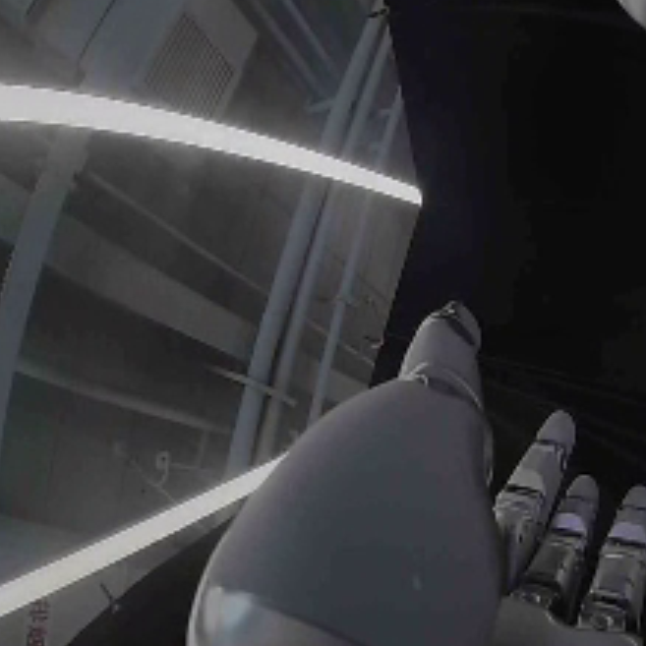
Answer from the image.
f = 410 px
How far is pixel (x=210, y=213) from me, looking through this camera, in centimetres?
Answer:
About 271.6 cm.
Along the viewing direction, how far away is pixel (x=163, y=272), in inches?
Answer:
100.9 in.
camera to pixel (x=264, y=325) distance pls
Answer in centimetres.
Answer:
I'd estimate 316.1 cm.
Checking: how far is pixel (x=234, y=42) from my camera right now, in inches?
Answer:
Looks like 101.8 in.
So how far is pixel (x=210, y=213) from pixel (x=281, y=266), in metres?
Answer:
~0.677 m
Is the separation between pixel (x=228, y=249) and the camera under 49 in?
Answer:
no
